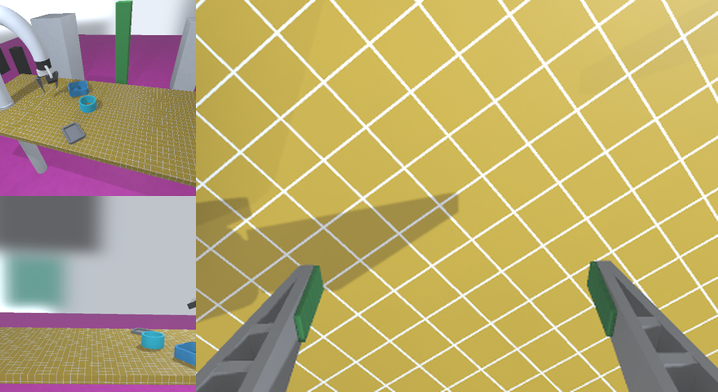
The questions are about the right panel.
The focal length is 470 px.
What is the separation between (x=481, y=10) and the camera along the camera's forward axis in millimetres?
149

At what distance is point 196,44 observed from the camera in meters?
0.152

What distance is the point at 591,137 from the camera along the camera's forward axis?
0.172m

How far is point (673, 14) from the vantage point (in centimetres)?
15.1

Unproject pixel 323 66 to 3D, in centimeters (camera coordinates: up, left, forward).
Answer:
(4.4, 4.5, 15.6)

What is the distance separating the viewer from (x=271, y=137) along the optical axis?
0.169 meters

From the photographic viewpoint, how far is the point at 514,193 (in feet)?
0.602

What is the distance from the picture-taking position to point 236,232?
0.188 meters

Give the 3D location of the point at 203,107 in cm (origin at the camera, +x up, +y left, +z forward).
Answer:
(3.1, 8.7, 16.2)

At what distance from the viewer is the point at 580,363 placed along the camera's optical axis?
232mm

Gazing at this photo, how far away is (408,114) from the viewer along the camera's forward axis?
16.6 centimetres

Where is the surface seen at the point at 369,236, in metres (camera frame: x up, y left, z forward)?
(-0.016, 0.035, 0.191)

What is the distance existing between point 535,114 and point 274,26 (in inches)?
3.62
